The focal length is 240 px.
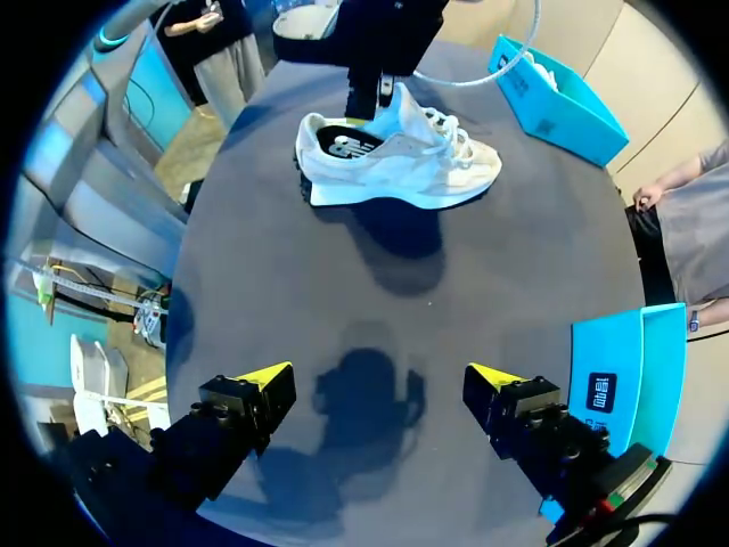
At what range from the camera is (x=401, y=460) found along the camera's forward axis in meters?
0.24

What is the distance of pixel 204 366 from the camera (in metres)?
0.26

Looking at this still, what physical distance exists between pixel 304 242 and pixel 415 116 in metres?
0.21

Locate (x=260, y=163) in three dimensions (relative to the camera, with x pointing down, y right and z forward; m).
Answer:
(-0.201, -0.207, 0.340)

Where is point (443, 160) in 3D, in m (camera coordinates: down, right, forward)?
(-0.146, 0.076, 0.257)

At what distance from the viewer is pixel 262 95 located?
0.40 meters

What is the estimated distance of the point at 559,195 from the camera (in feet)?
1.13

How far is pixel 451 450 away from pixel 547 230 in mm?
365

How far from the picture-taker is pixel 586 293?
300 millimetres

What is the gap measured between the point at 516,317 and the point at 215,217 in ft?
1.57

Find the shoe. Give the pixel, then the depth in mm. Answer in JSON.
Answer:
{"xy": [400, 160], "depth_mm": 245}

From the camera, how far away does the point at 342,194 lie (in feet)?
0.99

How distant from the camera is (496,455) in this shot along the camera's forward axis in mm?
239

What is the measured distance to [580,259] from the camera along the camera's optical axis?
315mm

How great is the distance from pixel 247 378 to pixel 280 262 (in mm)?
243

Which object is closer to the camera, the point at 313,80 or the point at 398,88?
the point at 398,88

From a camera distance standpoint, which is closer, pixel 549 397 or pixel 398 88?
pixel 549 397

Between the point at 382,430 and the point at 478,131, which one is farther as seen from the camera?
the point at 478,131
